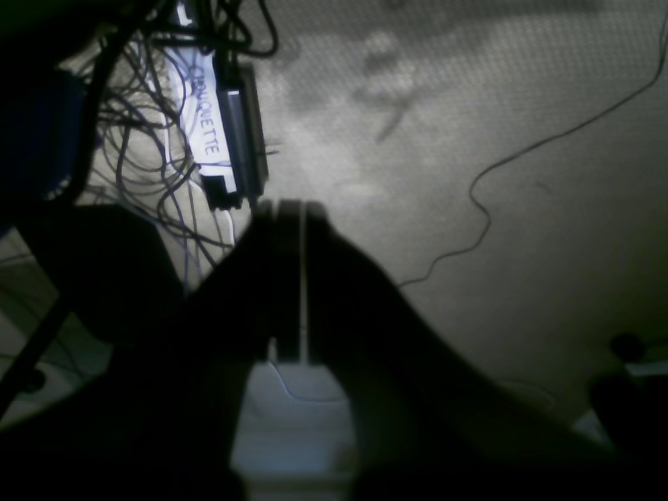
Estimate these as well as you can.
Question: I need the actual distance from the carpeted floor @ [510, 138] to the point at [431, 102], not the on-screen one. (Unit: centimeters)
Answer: approx 16.6 cm

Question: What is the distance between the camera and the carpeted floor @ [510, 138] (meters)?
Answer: I'd say 0.711 m.

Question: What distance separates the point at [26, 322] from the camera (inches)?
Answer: Its depth is about 36.5 in.

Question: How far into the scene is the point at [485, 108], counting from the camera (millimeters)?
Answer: Somewhere near 675 mm.

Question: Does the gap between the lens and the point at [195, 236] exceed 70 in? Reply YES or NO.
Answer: NO.

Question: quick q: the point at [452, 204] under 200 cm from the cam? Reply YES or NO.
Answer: YES.

